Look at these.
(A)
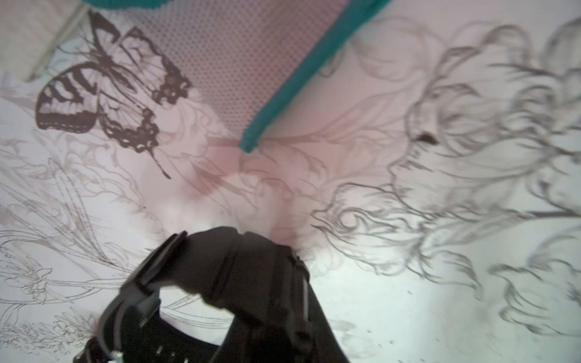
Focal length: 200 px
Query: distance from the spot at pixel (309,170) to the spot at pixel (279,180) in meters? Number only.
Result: 0.014
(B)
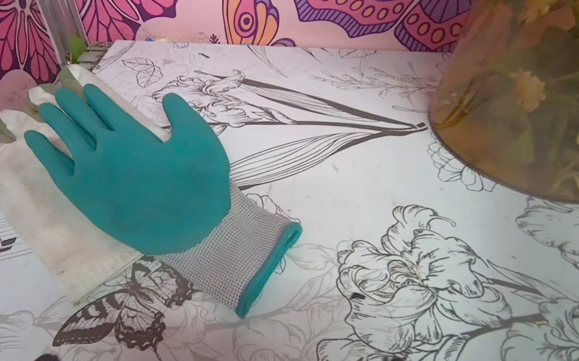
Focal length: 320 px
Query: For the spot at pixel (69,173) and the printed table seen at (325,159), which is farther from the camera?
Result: printed table seen at (325,159)
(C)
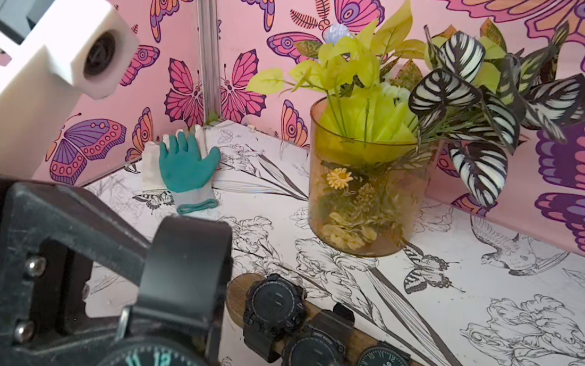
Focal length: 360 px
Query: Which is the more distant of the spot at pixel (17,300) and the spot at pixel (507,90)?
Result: spot at pixel (507,90)
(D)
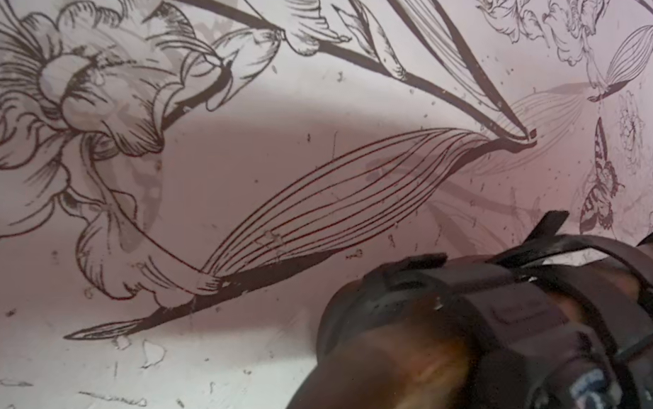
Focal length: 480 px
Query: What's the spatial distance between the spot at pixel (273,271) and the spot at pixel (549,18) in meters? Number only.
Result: 0.264
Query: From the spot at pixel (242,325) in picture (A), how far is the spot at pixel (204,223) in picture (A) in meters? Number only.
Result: 0.053
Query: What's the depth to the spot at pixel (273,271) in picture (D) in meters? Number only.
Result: 0.172
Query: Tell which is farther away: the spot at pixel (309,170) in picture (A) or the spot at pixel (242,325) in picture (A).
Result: spot at pixel (309,170) in picture (A)
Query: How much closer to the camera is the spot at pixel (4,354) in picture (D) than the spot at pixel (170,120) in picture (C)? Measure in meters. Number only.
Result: 0.715
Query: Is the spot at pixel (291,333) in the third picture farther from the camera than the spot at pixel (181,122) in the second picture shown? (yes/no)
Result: Yes.
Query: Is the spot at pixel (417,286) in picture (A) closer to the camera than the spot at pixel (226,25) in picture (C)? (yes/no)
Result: Yes.
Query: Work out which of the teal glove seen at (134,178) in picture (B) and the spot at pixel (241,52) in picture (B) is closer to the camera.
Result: teal glove seen at (134,178) in picture (B)
